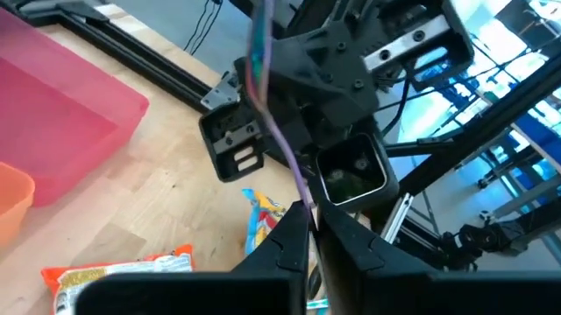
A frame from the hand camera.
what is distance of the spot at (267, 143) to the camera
201 mm
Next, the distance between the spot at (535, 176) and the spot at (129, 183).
4554 mm
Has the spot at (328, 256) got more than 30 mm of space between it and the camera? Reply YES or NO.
YES
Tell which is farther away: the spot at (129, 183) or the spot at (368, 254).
The spot at (129, 183)
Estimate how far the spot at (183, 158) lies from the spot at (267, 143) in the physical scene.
294 mm
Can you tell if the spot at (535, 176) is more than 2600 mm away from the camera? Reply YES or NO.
YES
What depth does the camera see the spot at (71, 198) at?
323 mm
